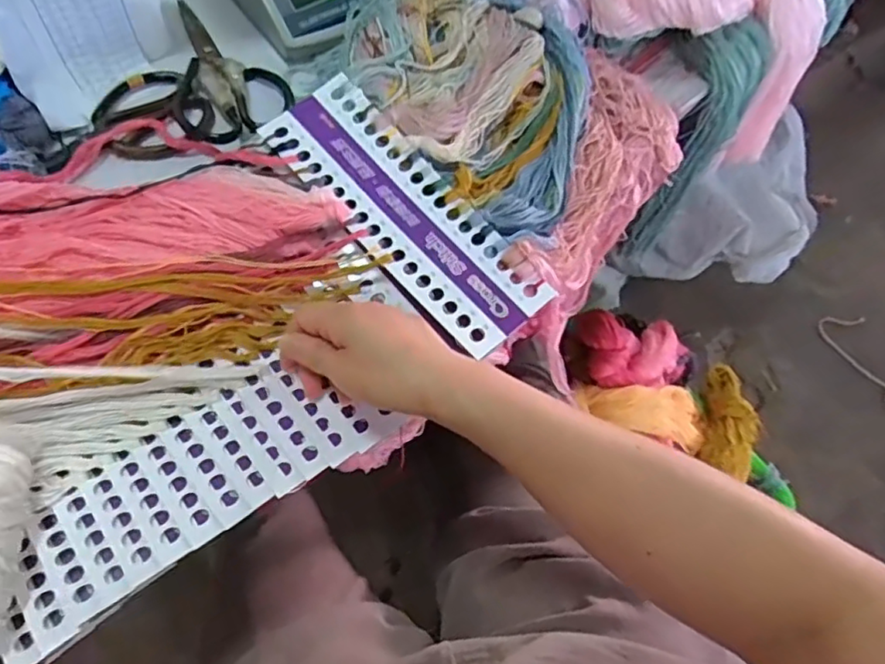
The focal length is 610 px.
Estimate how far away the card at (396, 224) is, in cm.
45.2
